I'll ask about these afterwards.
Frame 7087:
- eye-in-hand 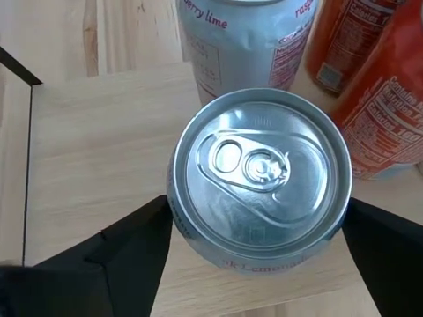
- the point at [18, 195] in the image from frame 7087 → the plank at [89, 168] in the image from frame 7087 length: 3.8 in.
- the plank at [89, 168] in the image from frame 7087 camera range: 8.8 in.
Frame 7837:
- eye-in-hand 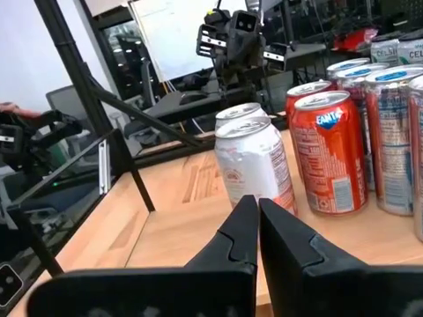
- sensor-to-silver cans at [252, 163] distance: 9.6 in.
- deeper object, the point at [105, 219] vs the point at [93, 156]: The point at [93, 156].
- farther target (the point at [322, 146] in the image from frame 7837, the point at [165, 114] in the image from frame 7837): The point at [165, 114] in the image from frame 7837.
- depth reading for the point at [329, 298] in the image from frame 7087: 7.4 in.
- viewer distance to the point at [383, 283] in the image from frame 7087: 3.0 in.
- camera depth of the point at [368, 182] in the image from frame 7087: 7.9 in.
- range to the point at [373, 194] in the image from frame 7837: 11.7 in.
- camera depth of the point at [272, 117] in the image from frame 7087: 3.9 in.
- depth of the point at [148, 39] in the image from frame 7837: 123.1 in.
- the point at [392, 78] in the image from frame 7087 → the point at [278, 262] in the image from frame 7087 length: 3.5 in.
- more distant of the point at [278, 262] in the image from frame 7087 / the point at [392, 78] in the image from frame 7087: The point at [392, 78] in the image from frame 7087.
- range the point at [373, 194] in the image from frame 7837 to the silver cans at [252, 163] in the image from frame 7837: 6.2 in.
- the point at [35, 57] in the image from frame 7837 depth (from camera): 115.3 in.
